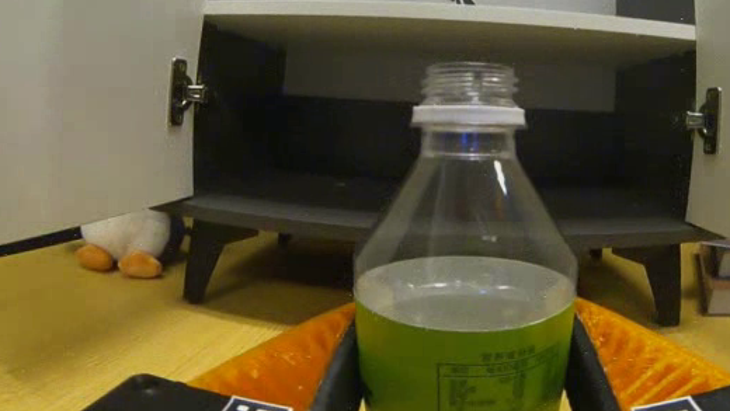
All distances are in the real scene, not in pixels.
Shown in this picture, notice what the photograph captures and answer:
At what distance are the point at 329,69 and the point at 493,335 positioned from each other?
0.571 m

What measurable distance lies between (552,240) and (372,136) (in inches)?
20.87

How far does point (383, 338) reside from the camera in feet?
0.375

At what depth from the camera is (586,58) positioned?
0.457 m

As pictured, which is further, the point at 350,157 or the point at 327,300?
the point at 350,157

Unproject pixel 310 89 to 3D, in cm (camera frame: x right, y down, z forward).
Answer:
(-8.0, -18.1, 62.2)

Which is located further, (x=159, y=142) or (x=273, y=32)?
(x=273, y=32)

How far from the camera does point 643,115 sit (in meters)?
0.442

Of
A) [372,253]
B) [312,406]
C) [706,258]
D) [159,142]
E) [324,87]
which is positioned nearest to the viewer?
[312,406]

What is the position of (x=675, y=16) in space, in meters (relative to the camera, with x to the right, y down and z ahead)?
(0.312, -0.209, 0.343)

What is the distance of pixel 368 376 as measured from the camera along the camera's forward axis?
0.125 m

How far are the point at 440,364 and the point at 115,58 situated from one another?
0.297m

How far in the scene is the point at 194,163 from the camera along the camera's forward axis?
41.2cm

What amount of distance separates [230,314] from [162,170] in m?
0.193

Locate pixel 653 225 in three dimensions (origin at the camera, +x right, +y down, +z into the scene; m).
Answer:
(0.255, 0.033, 0.354)

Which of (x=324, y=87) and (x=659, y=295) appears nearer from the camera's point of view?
(x=659, y=295)

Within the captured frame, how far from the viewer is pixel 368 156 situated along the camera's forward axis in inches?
25.07

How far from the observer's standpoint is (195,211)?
407 millimetres

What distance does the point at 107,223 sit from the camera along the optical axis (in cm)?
51.2

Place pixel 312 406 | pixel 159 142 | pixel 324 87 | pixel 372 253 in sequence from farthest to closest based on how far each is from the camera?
pixel 324 87 → pixel 159 142 → pixel 372 253 → pixel 312 406

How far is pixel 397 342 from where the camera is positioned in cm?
11.1

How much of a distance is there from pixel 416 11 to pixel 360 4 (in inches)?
1.85

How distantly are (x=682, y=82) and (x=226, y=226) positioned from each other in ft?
1.540
